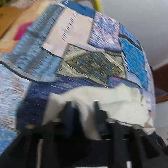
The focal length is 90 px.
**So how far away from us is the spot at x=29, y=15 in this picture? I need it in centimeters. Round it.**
Approx. 25 centimeters.

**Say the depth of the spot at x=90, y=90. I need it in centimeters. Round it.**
Approx. 19 centimeters.

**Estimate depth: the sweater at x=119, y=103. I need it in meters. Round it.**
Approx. 0.20 meters.

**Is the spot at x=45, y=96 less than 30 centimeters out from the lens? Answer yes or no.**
Yes.

